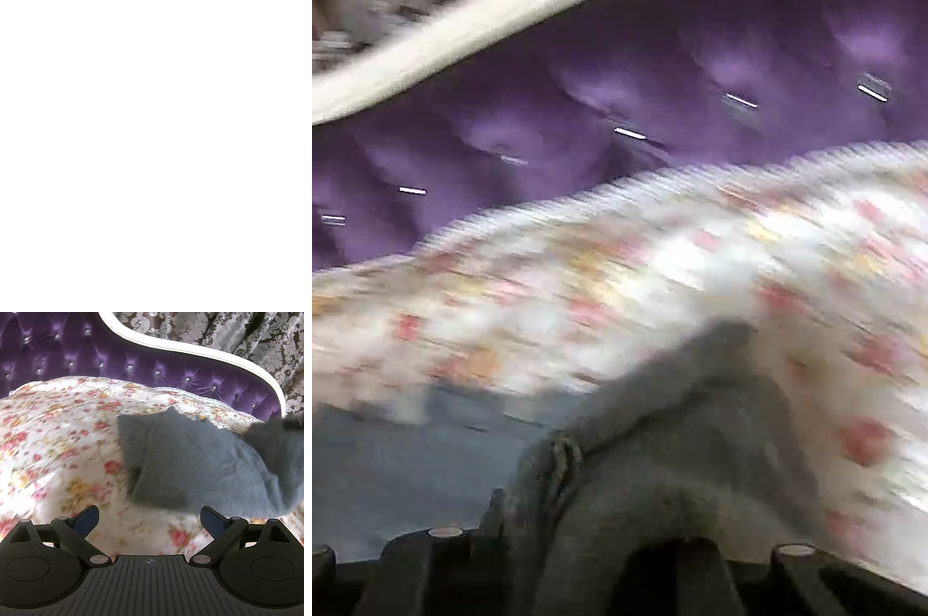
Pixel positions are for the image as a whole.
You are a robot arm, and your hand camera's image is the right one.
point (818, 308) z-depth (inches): 12.1
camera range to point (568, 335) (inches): 13.7
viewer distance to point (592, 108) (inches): 16.8
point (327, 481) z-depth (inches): 12.0
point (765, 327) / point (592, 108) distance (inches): 8.3
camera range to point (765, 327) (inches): 12.2
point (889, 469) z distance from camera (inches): 8.9
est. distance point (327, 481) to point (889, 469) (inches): 10.9
